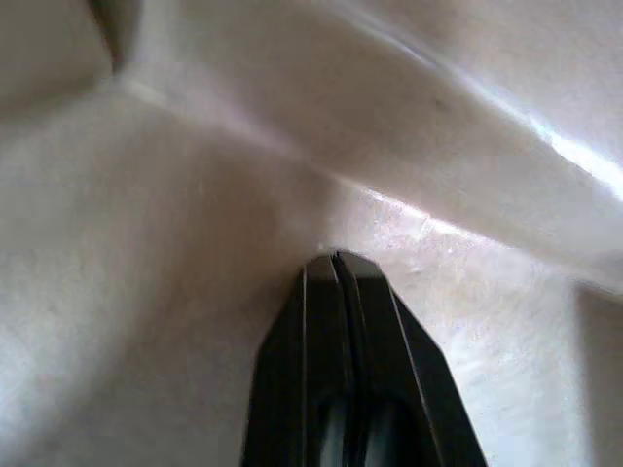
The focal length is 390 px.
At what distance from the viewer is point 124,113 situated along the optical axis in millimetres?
76

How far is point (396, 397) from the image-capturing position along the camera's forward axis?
0.055 metres

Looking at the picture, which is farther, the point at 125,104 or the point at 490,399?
the point at 490,399

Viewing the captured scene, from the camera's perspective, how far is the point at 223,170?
8.2cm

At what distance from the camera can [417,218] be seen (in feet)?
0.326

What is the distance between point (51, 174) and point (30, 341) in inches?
1.22

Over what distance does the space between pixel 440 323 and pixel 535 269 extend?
0.043 meters

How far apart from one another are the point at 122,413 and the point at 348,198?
0.239 feet

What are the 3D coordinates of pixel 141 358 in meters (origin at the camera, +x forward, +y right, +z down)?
(0.077, -0.033, 0.025)

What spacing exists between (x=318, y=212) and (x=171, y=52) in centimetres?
4.4

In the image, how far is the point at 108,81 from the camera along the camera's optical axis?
0.074 meters

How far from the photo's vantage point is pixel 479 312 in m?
0.112

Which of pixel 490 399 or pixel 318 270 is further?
pixel 490 399

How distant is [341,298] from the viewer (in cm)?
7.1

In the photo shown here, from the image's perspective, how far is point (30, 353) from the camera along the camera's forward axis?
69 mm

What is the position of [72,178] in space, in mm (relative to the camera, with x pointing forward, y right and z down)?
(73, -45, -10)

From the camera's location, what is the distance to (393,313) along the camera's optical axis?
68mm

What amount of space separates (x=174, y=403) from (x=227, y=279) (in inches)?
1.09

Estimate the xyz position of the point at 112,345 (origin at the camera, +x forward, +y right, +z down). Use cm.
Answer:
(7.5, -3.8, 2.2)

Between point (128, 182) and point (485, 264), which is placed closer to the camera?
point (128, 182)

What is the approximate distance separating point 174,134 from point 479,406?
4.31 inches
